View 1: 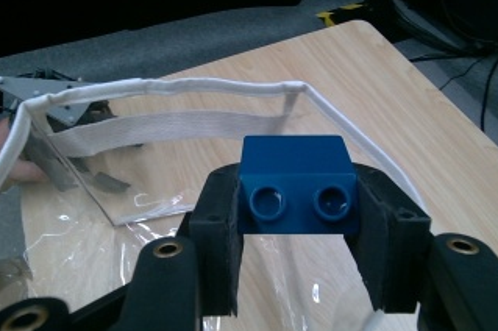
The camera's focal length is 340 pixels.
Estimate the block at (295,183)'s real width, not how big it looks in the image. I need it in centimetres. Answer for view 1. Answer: 3.2cm.
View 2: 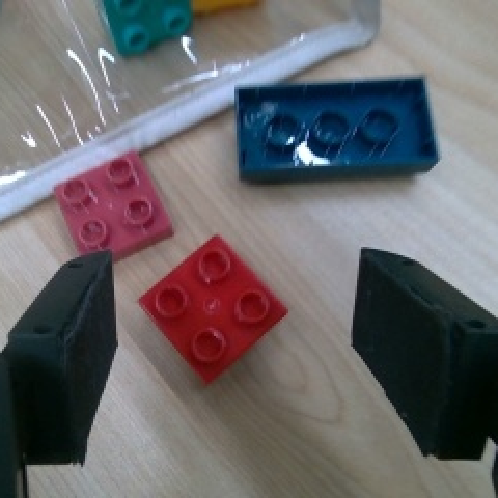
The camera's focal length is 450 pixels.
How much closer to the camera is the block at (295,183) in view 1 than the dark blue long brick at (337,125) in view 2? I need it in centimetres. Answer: 6.1cm.
